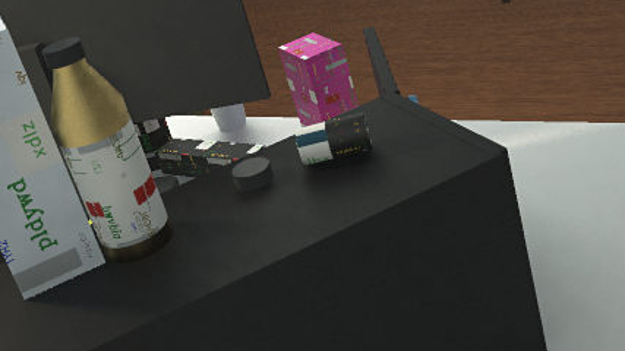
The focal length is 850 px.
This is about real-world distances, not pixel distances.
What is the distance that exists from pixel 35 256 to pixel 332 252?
23.3 centimetres

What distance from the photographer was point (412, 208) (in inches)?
26.09

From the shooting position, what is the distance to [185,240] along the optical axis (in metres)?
0.688

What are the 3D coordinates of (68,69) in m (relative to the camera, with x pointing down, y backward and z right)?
(-0.079, -0.619, -0.182)

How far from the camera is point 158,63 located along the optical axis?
1087 millimetres

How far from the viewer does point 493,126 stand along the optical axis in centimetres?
117.1

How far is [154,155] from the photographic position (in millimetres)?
1318

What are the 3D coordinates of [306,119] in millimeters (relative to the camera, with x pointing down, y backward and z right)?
(-81, -1216, -9)

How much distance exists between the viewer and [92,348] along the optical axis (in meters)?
0.590

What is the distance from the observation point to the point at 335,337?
67.4 centimetres

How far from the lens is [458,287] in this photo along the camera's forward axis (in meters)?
0.708

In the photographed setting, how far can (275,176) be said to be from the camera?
746 millimetres

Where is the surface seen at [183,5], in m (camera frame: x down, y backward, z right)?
(-0.213, -1.041, -0.160)
